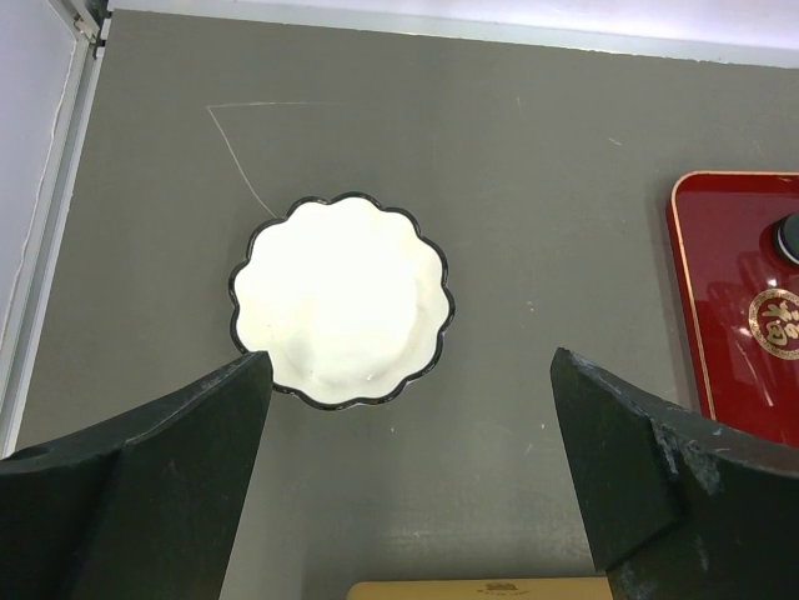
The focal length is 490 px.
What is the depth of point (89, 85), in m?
0.388
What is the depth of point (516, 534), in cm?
32.0
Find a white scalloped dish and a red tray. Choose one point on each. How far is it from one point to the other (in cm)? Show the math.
White scalloped dish: pixel (340, 293), depth ≈ 33.8 cm
Red tray: pixel (739, 290), depth ≈ 37.6 cm
Difference in the image plane ≈ 30.6 cm
Depth difference = 37.6 - 33.8 = 3.8 cm
Distance = √(difference in the image plane² + depth difference²) = √(30.6² + 3.8²) = 30.8 cm
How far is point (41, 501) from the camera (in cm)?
6.0
